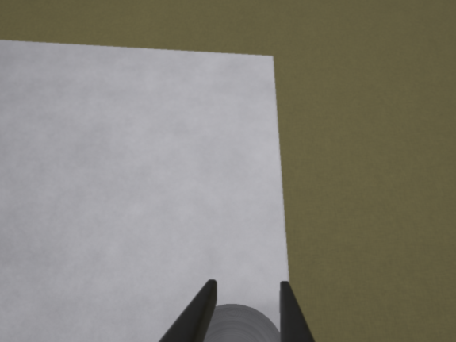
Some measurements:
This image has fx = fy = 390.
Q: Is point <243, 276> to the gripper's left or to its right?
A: Left
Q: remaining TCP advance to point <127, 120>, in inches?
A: Roughly 12.0 inches
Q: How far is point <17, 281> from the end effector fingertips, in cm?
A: Roughly 27.2 centimetres
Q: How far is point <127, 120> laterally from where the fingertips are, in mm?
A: 162 millimetres to the left
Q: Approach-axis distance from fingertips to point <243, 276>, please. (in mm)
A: Roughly 187 millimetres
